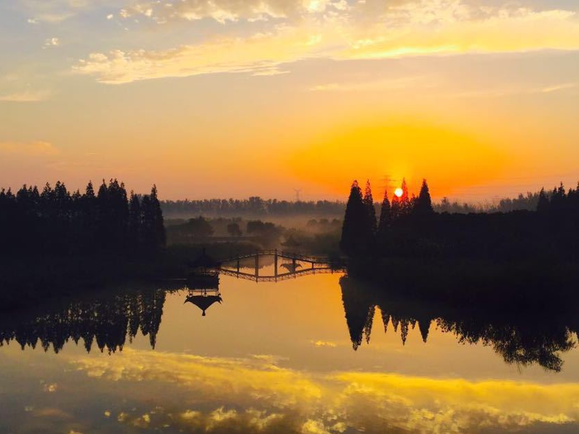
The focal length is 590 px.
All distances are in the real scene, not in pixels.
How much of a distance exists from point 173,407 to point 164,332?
1691cm

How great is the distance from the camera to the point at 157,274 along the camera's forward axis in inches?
2815

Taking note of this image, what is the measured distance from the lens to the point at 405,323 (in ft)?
136

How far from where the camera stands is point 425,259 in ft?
194

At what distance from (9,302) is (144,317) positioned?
33.5 feet

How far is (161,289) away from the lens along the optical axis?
2434 inches

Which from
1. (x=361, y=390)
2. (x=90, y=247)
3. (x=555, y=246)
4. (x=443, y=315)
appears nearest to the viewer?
(x=361, y=390)

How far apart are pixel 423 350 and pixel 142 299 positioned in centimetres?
2857

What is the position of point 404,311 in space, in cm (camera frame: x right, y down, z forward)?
(896, 738, 4586)

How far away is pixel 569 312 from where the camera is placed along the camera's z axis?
1711 inches

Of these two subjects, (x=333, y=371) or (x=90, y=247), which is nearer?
(x=333, y=371)

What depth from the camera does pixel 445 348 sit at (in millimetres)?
33908

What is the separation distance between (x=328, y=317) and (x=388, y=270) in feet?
47.2

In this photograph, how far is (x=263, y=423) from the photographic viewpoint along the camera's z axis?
21.0 metres

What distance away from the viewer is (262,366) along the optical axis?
30049 millimetres

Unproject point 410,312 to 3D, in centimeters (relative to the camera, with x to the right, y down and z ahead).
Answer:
(923, 736, 4503)

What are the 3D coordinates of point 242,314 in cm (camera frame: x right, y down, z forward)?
(-372, 788, 4766)

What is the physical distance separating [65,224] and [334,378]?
5687cm

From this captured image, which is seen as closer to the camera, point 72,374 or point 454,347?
point 72,374

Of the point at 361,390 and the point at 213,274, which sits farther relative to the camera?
the point at 213,274

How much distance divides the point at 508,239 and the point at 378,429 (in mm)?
44872

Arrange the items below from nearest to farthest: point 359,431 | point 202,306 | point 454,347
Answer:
point 359,431 < point 454,347 < point 202,306

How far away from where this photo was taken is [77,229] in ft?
254
